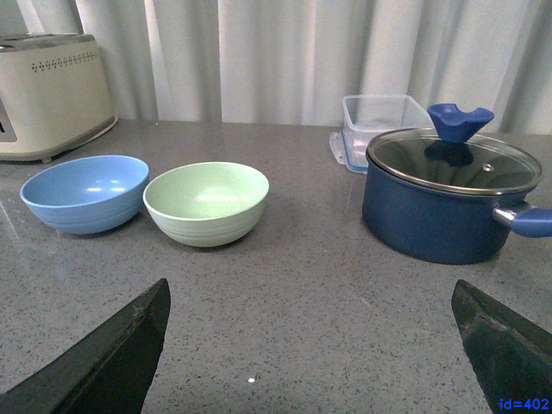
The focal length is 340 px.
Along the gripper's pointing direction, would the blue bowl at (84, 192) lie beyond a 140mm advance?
yes

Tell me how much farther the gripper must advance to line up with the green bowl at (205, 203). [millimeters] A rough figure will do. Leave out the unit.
303

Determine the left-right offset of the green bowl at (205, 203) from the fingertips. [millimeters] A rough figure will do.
98 left

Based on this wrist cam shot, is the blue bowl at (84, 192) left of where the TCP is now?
yes

